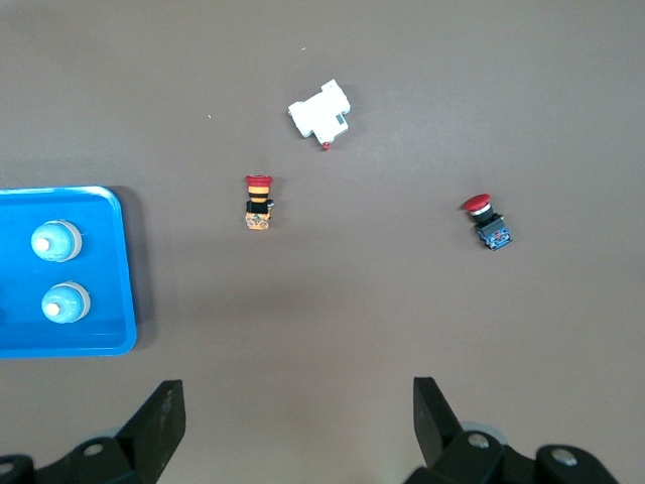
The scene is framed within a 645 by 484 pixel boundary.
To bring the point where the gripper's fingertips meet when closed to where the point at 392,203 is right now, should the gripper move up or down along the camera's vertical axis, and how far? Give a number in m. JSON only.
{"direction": "up", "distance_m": 0.120}

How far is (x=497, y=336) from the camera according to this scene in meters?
0.613

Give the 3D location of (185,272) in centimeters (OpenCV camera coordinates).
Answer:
(-21.9, 4.6, 61.4)

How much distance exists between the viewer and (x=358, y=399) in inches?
25.21

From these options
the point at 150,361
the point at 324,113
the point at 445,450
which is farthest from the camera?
the point at 150,361

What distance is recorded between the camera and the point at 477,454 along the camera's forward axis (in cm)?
9.9

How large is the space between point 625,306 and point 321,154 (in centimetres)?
52.1

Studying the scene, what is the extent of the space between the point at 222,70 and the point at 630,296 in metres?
0.703

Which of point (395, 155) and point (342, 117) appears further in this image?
point (395, 155)

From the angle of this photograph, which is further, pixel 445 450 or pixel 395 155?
pixel 395 155

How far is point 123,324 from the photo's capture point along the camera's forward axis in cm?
63.1

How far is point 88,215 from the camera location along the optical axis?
59.9cm

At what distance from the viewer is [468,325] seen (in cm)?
61.2

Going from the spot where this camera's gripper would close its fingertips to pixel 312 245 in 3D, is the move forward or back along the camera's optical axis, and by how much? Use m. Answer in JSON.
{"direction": "forward", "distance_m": 0.435}

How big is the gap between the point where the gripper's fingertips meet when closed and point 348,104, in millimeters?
445

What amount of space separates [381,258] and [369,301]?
7.2 cm

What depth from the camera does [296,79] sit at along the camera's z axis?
0.558 meters

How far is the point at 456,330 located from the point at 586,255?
0.225 meters

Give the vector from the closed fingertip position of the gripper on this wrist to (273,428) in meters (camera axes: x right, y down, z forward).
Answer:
(-0.076, 0.252, 0.492)

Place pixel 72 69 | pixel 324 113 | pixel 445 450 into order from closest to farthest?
pixel 445 450
pixel 324 113
pixel 72 69

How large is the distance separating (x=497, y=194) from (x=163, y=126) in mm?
505

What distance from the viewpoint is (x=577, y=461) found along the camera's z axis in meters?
0.093

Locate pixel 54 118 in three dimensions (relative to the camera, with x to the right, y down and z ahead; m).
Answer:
(-0.405, -0.188, 0.580)

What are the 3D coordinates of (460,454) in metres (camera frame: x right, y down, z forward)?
(0.035, 0.054, 0.099)

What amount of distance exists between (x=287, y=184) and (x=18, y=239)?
0.436 m

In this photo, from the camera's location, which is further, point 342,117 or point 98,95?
point 98,95

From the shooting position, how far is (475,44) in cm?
54.2
